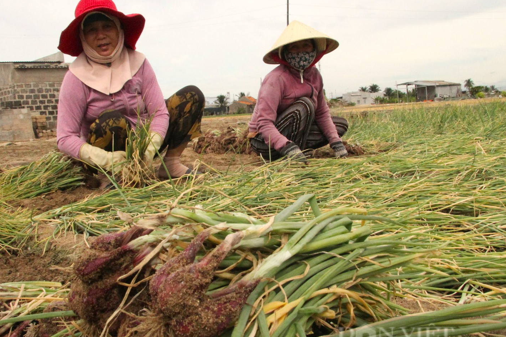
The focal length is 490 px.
- Range to the woman wearing red knit hat located at (119, 93)?
- Approximately 238 centimetres
- Which is nearest the camera out of the red knit hat located at (102, 7) and the spot at pixel (181, 111)?
- The red knit hat located at (102, 7)
- Distance from camera: which is greater, the yellow work glove located at (101, 156) or the conical straw hat located at (299, 35)?
- The conical straw hat
